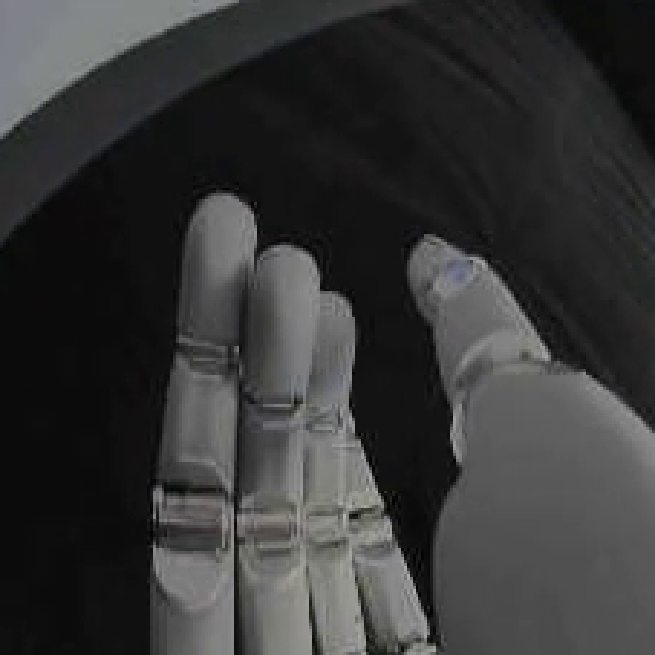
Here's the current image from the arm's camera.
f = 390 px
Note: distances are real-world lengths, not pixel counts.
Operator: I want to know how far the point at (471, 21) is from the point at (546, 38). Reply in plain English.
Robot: The actual distance between the point at (471, 21) and the point at (546, 38) is close to 0.69 metres.
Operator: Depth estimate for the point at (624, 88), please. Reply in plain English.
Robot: From where the picture was taken, the point at (624, 88) is about 1.98 metres away.
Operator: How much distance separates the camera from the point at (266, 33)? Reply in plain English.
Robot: The point at (266, 33) lies at roughly 0.33 metres from the camera.
